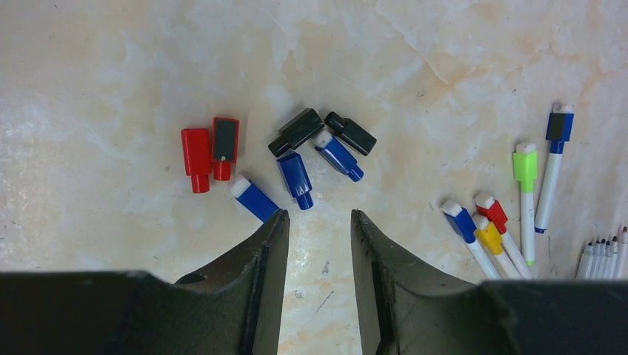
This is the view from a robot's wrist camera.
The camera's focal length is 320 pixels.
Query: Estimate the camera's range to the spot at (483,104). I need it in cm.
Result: 23.6 centimetres
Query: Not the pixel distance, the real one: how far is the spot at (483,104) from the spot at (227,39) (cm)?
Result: 18.5 centimetres
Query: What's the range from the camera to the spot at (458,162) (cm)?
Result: 23.9 centimetres
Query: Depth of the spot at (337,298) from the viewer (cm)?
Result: 22.7 centimetres
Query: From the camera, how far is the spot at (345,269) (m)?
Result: 0.224 metres
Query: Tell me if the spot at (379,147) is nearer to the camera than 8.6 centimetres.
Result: No
